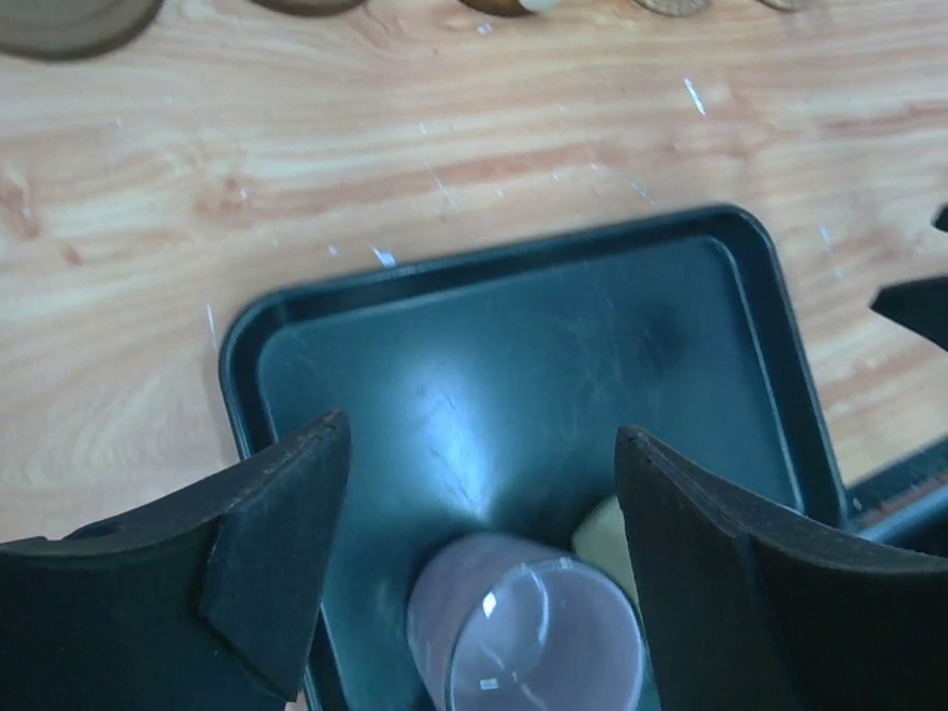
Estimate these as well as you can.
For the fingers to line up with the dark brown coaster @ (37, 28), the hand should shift 20.4 centimeters to the left.
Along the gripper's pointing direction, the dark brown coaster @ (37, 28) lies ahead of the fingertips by 19.3 centimeters.
